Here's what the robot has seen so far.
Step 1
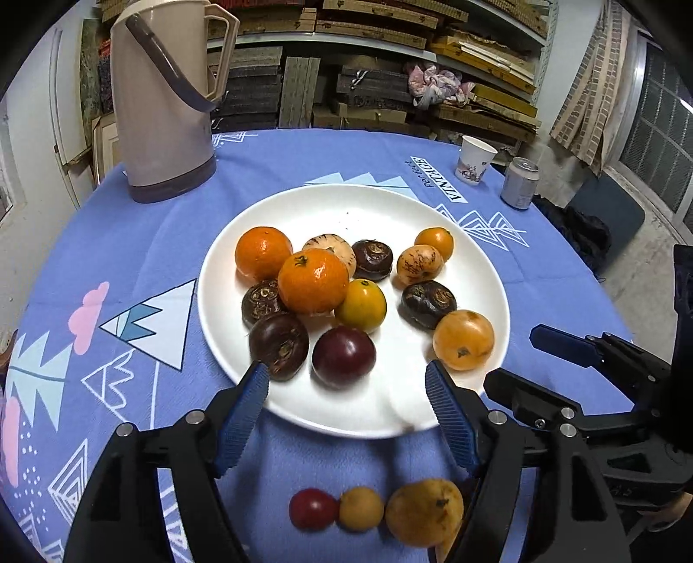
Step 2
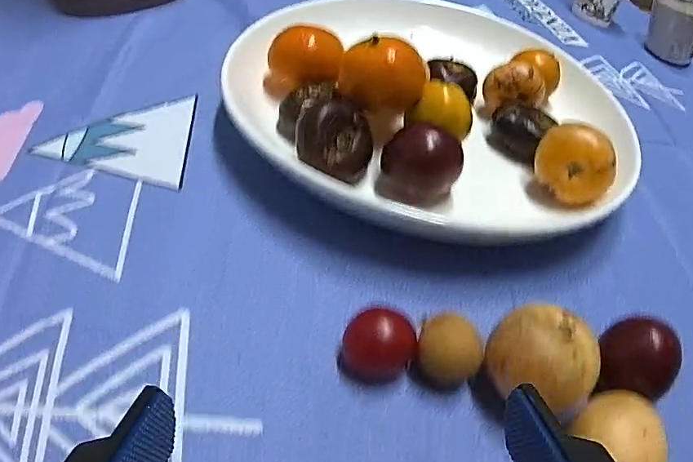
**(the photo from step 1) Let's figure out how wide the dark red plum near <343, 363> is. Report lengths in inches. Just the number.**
1.6

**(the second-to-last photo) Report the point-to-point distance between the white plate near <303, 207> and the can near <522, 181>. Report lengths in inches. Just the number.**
15.4

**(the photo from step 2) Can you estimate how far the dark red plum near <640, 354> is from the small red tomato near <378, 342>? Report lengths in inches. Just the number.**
4.1

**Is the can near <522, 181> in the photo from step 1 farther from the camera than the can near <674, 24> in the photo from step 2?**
no

